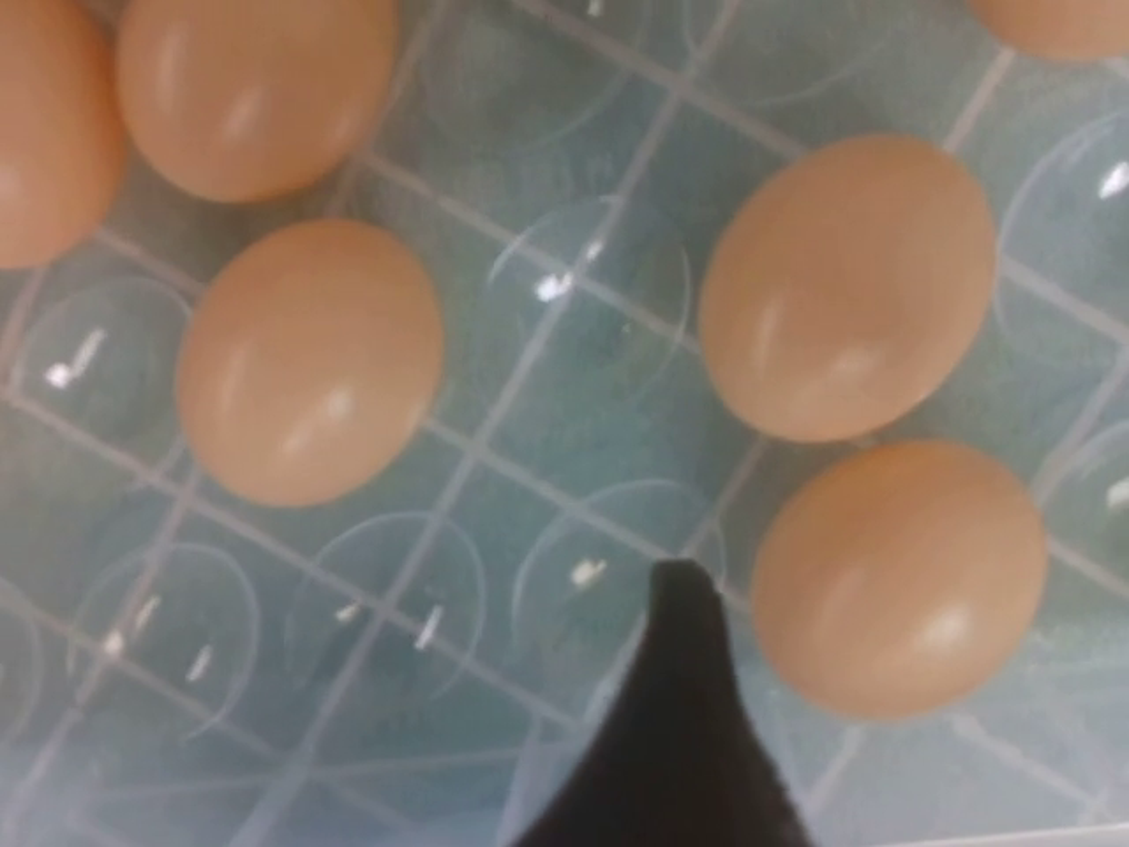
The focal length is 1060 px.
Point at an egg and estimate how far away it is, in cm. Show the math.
Position in the image: (898, 574)
Edge pixels: (792, 686), (1007, 472)
Size in the image = sqrt((1007 - 792)^2 + (686 - 472)^2) = 303 px
Real size ≈ 4.9 cm
Depth = focal length * real size / size in the image = 1060 * 4.9 / 303 = 17.1 cm
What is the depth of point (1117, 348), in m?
0.195
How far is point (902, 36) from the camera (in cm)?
19.0
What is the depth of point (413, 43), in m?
0.200
